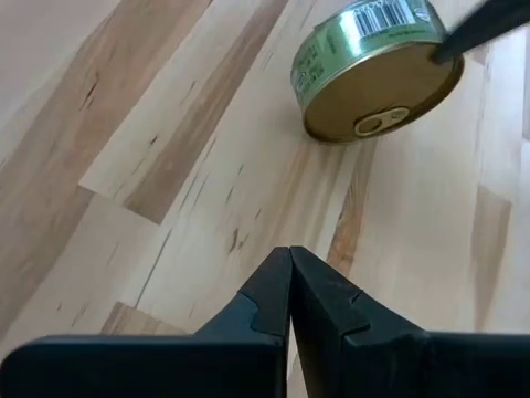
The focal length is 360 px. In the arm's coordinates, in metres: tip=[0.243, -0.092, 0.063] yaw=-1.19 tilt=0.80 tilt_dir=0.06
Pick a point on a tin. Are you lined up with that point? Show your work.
Tin: at (373, 72)
Spot straight below the gripper: (231, 299)
Error right in the image ≈ 0.048 m
Error up in the image ≈ 0.097 m
Image right, in the arm's axes = (cos(yaw), sin(yaw)) = (cos(-1.19), sin(-1.19)) = (0.372, -0.928)
Image up, in the arm's axes = (-sin(yaw), cos(yaw)) = (0.928, 0.372)
Move = error right · image right + error up · image up = 0.048 · (0.372, -0.928) + 0.097 · (0.928, 0.372) = (0.108, -0.008) m
New position = tip + move = (0.243, -0.092) + (0.108, -0.008) = (0.351, -0.100) m
Distance to move = √(0.108² + (-0.008)²) = 0.108 m
Lined up (within 0.02 m)? 0.108 ≥ 0.02, so no
